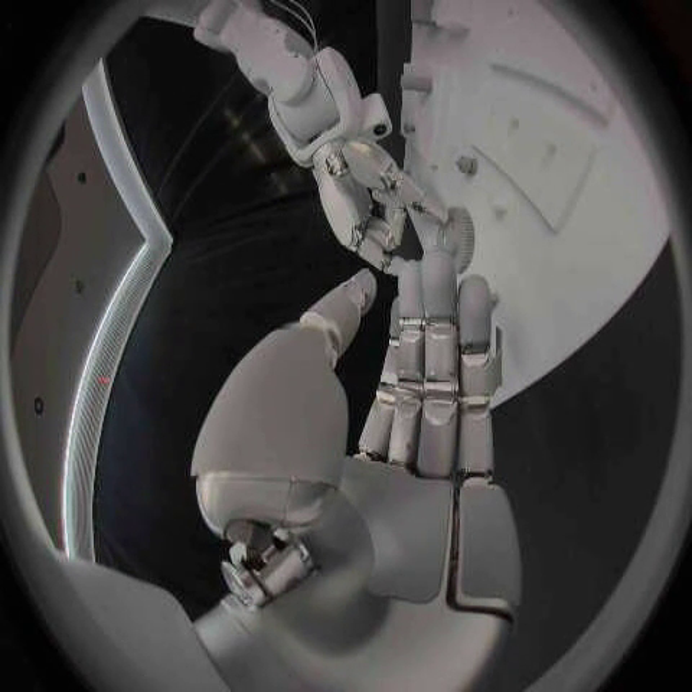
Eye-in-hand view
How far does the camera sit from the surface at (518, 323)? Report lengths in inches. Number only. 5.1
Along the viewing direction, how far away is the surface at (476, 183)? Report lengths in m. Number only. 0.146
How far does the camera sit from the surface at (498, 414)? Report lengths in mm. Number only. 165
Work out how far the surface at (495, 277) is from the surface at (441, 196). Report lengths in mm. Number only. 135
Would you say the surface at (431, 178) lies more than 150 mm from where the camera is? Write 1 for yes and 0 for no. 1
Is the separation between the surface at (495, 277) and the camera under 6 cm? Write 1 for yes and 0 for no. 0
